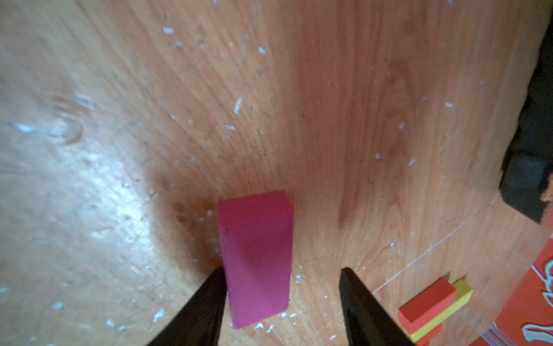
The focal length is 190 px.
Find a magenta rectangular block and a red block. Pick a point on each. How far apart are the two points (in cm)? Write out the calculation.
Magenta rectangular block: pixel (262, 243), depth ≈ 7.6 cm
Red block: pixel (435, 299), depth ≈ 20.0 cm
Gap across the image ≈ 19.5 cm
Depth gap = 20.0 − 7.6 = 12.4 cm
Straight-line distance = √(gap across the image² + depth gap²) = √(19.5² + 12.4²) = 23.1 cm
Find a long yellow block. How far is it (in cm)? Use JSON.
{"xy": [465, 291], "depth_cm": 22.6}
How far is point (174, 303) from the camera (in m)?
0.090
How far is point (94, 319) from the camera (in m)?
0.078
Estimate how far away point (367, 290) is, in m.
0.075
